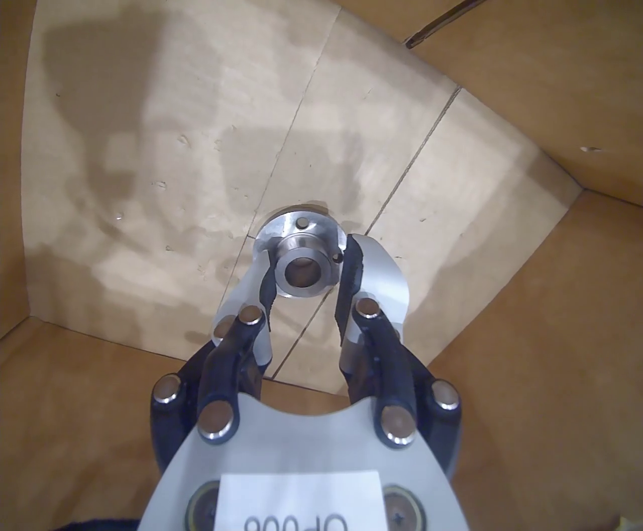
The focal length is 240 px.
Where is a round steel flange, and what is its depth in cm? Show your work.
Position in the image: (304, 242)
Edge pixels: (278, 214), (328, 288)
Size in pixels = sqrt((328 - 278)**2 + (288 - 214)**2) = 89 px
Actual size ~ 4.7 cm
Distance from the camera = focal length * actual size / size in pixels = 240 * 4.7 / 89 = 12.7 cm
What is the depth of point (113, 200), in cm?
11.7
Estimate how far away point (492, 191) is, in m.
0.132
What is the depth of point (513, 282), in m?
0.159
